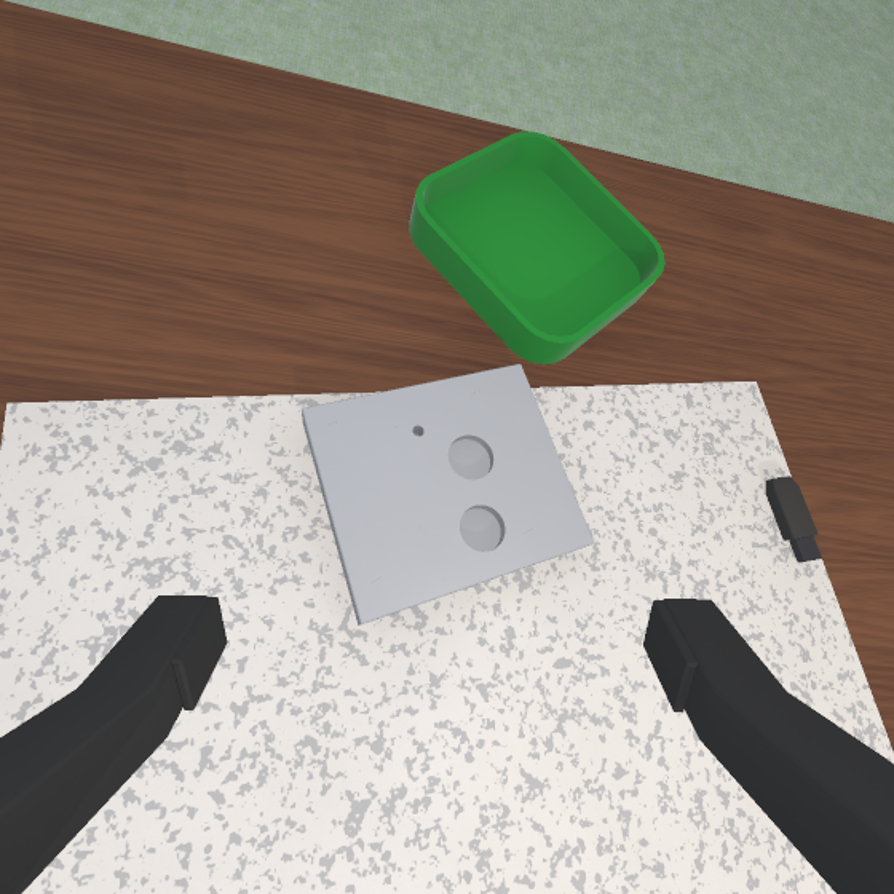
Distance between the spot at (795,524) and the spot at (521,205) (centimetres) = 23.3
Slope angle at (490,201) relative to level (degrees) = 0
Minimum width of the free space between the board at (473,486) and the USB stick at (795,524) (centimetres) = 11.6
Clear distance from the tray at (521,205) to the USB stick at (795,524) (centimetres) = 12.1
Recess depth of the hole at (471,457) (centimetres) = 0.5
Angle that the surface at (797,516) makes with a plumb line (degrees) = 89
